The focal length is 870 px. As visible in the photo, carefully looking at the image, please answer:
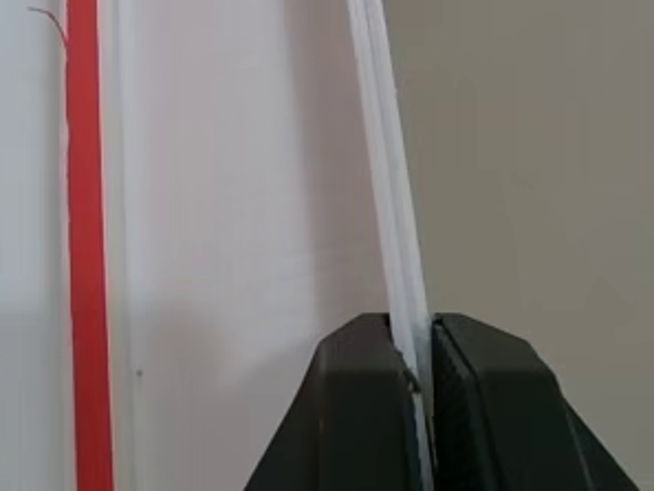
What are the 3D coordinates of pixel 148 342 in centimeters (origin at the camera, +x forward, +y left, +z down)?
(12.2, 2.5, 1.4)

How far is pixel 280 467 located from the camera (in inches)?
2.72

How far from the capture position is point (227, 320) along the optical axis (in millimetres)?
122

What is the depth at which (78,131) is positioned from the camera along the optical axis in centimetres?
13.5

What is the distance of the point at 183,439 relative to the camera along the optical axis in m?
0.116

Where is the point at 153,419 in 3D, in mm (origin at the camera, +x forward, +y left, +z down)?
(117, 24, 24)

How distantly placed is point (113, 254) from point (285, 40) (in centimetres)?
4.4

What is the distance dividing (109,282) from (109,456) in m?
0.025

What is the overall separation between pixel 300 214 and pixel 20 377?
0.147ft

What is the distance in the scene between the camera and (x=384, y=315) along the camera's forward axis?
9.9cm

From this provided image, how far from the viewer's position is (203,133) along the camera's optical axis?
0.135 m

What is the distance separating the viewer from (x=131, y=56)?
0.141m

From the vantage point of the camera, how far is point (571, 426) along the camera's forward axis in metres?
0.071

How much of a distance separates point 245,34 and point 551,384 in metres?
0.087

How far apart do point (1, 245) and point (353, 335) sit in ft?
0.203

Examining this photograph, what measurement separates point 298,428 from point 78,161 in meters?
0.076

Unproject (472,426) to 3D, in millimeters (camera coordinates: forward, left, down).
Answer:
(71, -12, 15)

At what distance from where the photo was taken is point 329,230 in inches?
4.95
